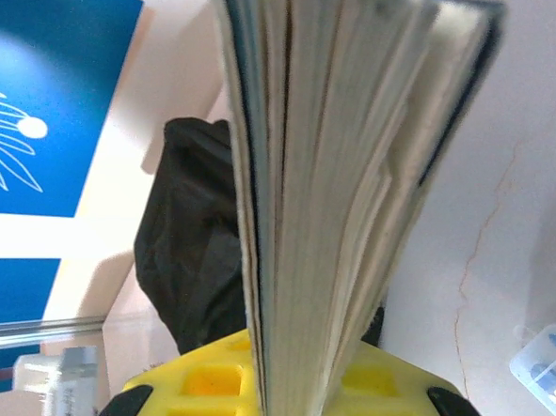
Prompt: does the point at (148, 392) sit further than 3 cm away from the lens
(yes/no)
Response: Yes.

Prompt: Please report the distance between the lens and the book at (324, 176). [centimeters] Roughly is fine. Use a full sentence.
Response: From the viewpoint of this photo, the book at (324, 176) is 5 cm away.

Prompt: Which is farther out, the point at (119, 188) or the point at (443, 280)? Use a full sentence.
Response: Of the point at (119, 188) and the point at (443, 280), the more remote from the camera is the point at (119, 188).

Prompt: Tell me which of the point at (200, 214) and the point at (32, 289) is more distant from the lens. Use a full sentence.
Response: Between the point at (32, 289) and the point at (200, 214), the one that lies farther from the camera is the point at (32, 289).

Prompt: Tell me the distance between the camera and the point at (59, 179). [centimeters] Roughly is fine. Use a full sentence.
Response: From the look of it, the point at (59, 179) is 61 cm from the camera.

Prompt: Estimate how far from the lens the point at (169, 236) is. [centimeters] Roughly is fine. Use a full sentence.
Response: The distance from the camera to the point at (169, 236) is 47 cm.

